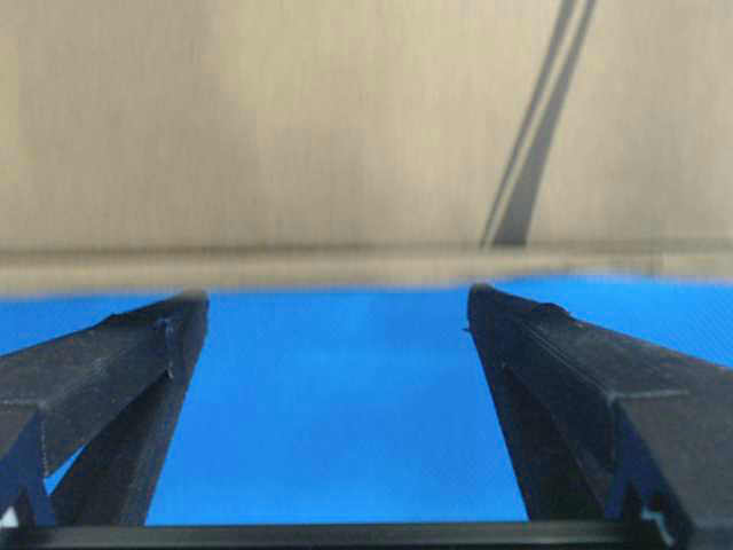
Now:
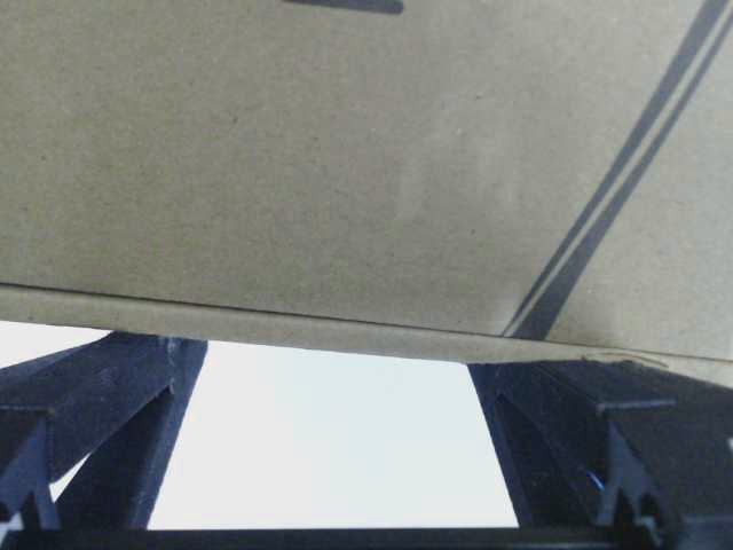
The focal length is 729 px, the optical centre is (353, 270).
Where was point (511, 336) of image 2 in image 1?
moved
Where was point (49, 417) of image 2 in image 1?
on the gripper
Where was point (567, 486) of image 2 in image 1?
on the gripper
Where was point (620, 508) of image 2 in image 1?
on the gripper
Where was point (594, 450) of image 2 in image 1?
on the gripper
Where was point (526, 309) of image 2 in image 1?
moved
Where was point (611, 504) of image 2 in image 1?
on the gripper
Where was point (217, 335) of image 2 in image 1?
moved
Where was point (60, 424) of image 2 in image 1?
on the gripper
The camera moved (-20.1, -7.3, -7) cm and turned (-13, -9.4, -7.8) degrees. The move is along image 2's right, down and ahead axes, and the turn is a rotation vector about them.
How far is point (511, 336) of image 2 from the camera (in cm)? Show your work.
Same point in image 1: it moved, so can't triangulate
Depth ≈ 11.1 cm
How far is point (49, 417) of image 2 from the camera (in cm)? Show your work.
Same point in image 1: it moves with the camera, so can't triangulate
Depth ≈ 9.3 cm
